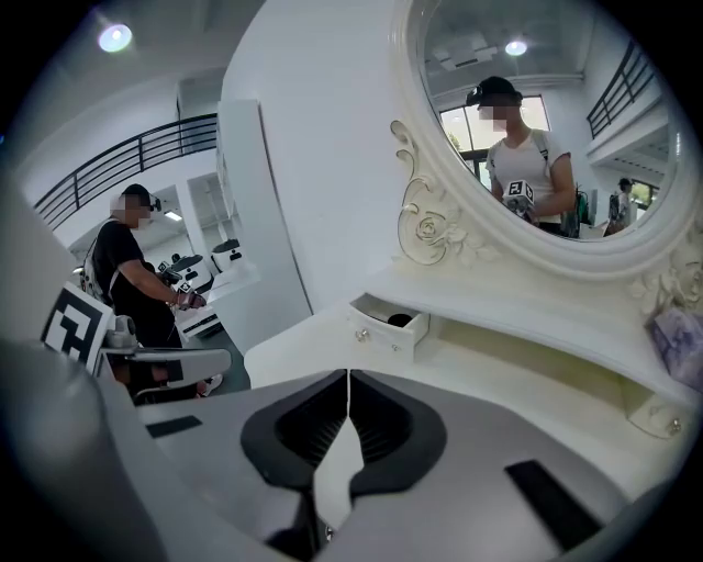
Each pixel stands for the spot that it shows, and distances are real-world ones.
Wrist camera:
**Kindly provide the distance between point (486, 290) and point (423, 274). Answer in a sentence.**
I'd say 131 mm.

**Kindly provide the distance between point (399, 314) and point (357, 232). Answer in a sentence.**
I'd say 317 mm.

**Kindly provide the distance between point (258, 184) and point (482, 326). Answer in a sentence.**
I'd say 1151 mm.

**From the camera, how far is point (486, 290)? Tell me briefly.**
Maybe 245 mm.

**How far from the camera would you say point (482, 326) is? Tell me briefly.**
Depth: 186 mm.

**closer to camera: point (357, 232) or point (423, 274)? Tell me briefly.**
Point (423, 274), it seems.

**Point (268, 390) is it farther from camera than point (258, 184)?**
No

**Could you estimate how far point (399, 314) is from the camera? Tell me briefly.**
About 315 mm.

